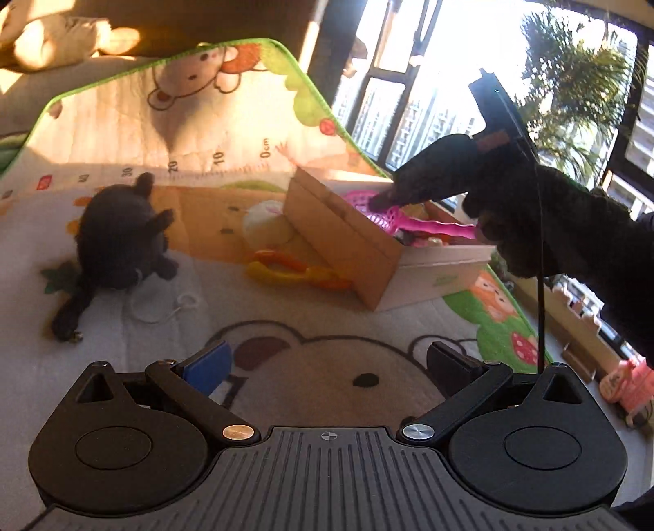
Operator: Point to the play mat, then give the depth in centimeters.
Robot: x=122, y=123, 49.3 cm
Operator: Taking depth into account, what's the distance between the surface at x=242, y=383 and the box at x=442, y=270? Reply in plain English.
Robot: About 21.8 cm, straight-line.
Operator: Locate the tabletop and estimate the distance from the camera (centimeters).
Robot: I can't tell, because I don't see any tabletop.
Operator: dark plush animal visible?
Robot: Yes.
